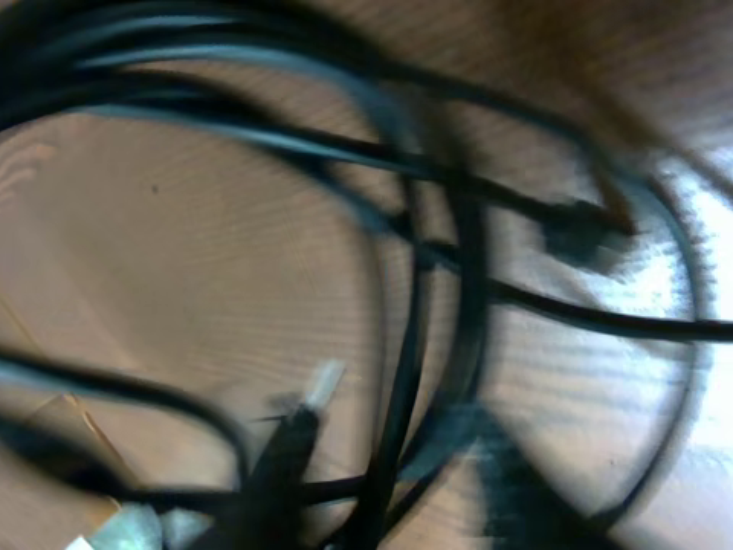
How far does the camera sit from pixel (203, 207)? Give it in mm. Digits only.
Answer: 247
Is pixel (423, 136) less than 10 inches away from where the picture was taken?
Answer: yep
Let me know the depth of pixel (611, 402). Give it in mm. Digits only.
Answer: 158
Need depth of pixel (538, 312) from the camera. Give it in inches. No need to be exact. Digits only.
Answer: 6
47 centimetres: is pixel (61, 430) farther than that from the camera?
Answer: yep
